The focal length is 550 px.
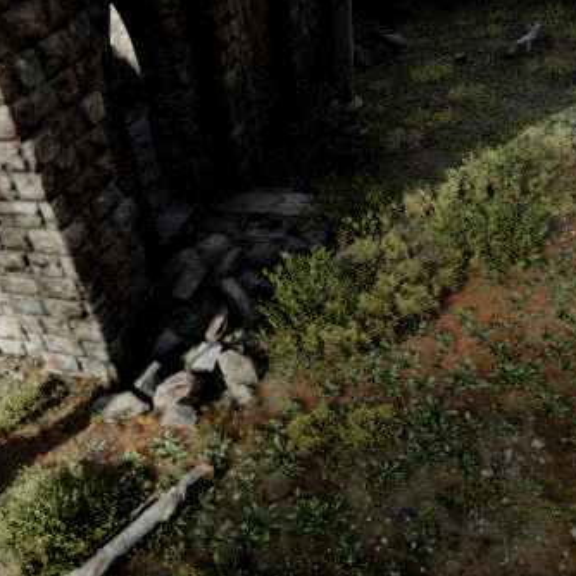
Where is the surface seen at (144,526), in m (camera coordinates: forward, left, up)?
(5.36, 1.45, -2.41)

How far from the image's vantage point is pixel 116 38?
14.6m

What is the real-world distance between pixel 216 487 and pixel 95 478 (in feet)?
4.24

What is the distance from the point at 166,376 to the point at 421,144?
783cm

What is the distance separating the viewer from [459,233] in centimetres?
848

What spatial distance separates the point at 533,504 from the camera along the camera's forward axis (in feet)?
17.1

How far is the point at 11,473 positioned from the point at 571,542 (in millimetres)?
5960

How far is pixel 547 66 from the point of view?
14107 millimetres

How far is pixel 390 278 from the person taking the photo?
7802mm

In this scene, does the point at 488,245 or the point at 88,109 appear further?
the point at 488,245

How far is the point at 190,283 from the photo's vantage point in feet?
25.9

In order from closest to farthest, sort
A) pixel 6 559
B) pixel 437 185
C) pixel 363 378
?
1. pixel 6 559
2. pixel 363 378
3. pixel 437 185

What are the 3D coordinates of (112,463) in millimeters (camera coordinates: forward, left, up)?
(6218, 2031, -2045)

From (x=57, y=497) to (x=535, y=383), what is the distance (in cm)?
528

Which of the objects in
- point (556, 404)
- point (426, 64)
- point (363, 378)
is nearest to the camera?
point (556, 404)

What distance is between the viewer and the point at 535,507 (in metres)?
5.19

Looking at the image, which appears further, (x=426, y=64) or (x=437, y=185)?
(x=426, y=64)

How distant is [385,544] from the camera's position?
16.2ft

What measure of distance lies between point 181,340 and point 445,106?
9.58 metres

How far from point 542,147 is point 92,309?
878 cm

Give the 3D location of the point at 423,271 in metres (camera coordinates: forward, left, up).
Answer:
(7.93, -1.91, 0.20)

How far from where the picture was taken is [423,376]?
652cm

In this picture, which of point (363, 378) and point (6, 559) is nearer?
point (6, 559)
